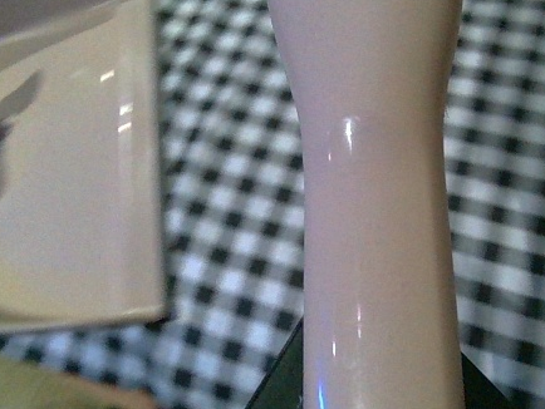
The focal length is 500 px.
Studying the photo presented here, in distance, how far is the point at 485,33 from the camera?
28.3cm

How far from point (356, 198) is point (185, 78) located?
26.1 cm

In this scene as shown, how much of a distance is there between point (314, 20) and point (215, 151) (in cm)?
20.6

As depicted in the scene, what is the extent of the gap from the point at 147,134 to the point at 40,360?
0.133 metres

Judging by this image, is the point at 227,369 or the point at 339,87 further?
the point at 227,369

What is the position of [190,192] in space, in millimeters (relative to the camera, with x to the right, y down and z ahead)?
(-44, -6, 279)

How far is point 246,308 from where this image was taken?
0.244m

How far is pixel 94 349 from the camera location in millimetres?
252

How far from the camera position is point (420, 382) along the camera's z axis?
0.064m

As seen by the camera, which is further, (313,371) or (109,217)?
(109,217)

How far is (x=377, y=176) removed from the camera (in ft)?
0.238

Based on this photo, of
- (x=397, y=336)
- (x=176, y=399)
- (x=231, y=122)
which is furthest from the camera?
(x=231, y=122)

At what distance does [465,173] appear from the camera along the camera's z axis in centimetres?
24.7

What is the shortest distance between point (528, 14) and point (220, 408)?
0.275m

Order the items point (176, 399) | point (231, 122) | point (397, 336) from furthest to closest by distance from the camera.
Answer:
point (231, 122) > point (176, 399) > point (397, 336)

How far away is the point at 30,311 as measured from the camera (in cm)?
26.7

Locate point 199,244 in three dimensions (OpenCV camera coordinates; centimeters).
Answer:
(-3.8, 2.1, 26.5)

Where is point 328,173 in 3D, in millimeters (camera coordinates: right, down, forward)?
(9, -5, 76)

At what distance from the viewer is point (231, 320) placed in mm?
244

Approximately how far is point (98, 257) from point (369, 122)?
227 mm

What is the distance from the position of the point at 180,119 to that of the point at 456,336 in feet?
0.835

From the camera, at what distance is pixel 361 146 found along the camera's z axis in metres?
0.075

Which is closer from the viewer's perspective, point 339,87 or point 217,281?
point 339,87
